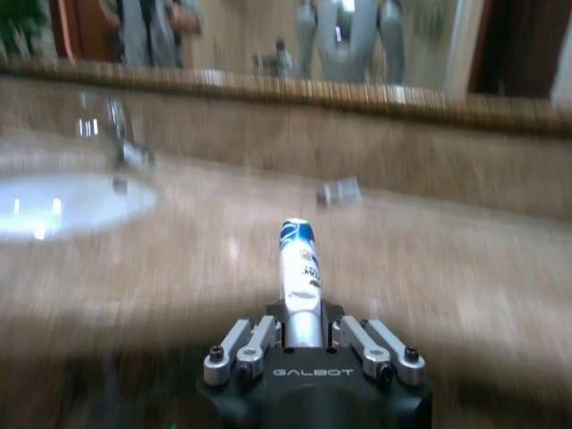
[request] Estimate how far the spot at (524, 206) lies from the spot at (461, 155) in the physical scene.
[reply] About 15 centimetres apart.
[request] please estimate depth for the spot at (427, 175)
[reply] Approximately 63 centimetres.
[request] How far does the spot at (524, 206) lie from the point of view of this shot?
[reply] Maybe 59 centimetres.
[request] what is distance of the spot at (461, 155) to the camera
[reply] Estimated at 60 centimetres.
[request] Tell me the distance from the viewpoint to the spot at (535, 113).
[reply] 54 centimetres or so.
